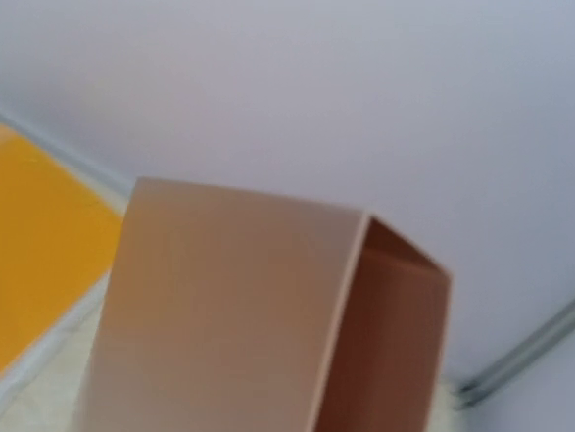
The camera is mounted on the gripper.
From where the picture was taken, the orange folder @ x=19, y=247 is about 0.448 m away.
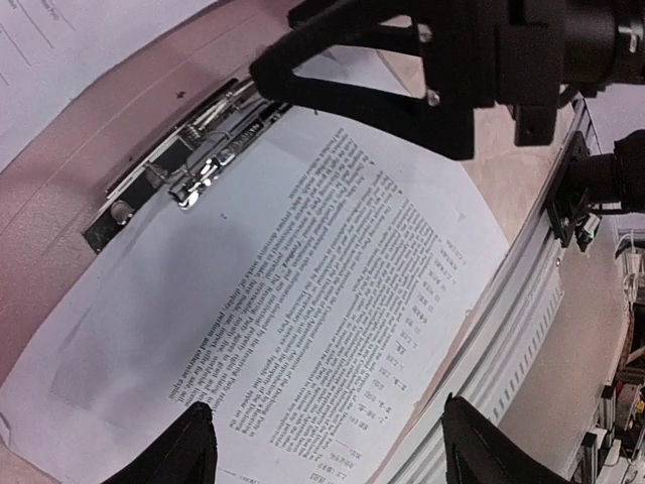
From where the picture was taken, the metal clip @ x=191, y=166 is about 0.142 m away.
